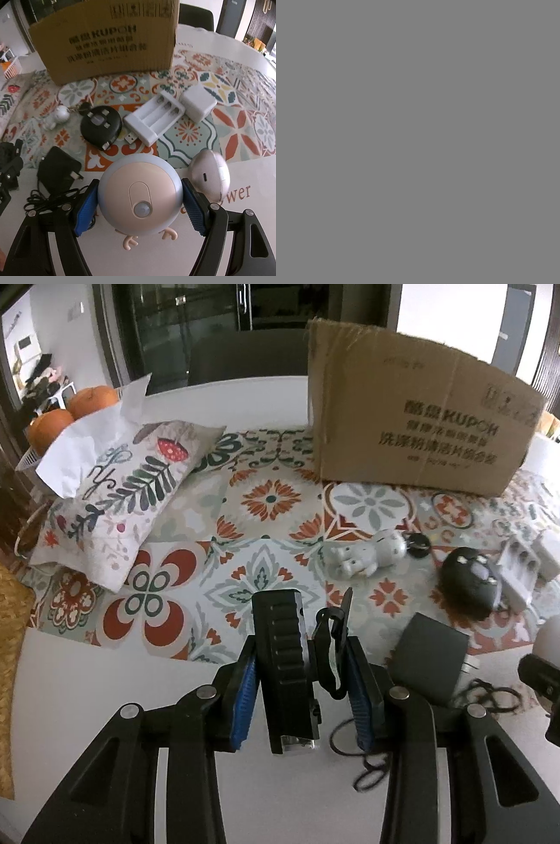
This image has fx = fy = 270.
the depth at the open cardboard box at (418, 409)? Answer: 16.9 centimetres.
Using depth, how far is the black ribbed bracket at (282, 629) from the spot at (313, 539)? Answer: 12.1 centimetres.
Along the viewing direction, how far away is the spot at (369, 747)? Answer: 5.9 centimetres.
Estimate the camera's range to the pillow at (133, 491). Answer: 19.2 centimetres.
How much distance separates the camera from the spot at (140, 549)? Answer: 21.9 centimetres.
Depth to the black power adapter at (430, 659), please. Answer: 12.4 centimetres.
